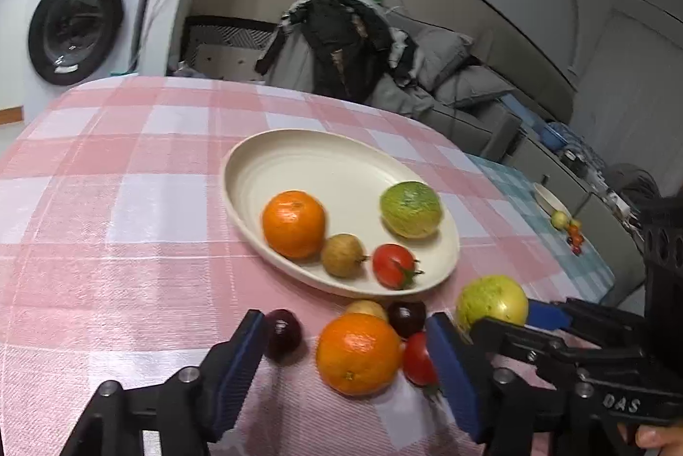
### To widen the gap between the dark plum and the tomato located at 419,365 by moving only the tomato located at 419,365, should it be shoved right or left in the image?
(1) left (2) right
2

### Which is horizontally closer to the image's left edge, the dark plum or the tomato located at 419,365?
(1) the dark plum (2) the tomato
1

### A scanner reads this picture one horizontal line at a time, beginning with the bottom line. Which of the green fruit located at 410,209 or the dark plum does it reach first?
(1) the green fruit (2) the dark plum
2

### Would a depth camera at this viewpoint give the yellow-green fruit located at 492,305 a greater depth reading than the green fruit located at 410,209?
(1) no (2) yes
1

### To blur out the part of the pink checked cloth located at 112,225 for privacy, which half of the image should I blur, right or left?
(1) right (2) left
2

